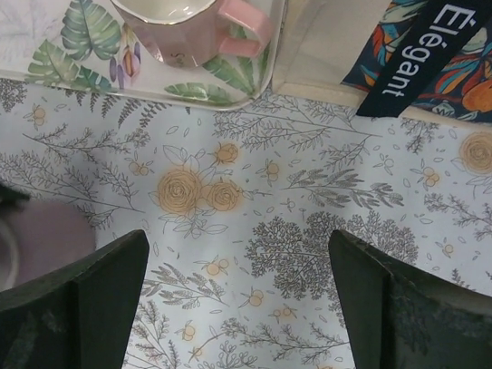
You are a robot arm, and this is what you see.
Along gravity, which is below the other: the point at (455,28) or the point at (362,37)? The point at (362,37)
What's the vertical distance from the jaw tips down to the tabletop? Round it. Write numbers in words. Eighteen centimetres
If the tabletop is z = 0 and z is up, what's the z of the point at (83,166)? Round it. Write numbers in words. Zero centimetres
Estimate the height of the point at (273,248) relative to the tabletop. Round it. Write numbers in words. Zero centimetres
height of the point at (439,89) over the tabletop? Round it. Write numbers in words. Six centimetres
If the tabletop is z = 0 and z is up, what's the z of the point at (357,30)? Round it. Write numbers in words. Nine centimetres
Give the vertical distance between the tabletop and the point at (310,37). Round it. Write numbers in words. Eight centimetres
